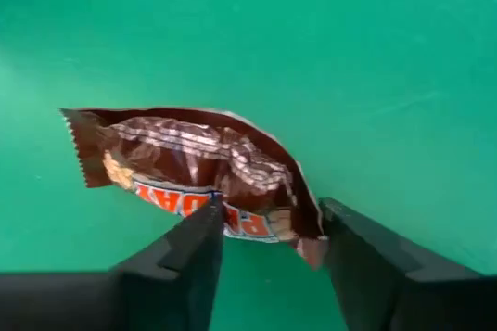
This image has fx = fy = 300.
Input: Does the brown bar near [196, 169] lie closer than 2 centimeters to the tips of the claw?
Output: no
